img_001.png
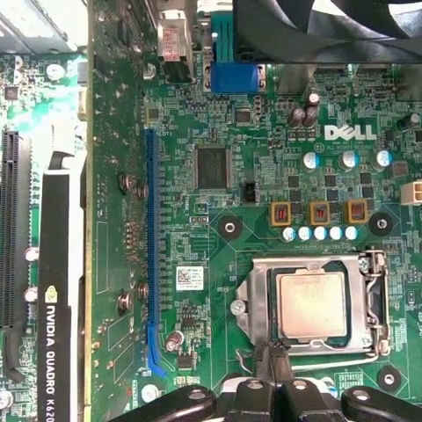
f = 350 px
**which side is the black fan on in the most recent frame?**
right

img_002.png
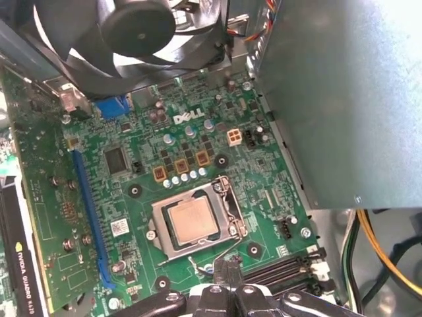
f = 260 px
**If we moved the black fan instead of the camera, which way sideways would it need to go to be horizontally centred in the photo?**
right

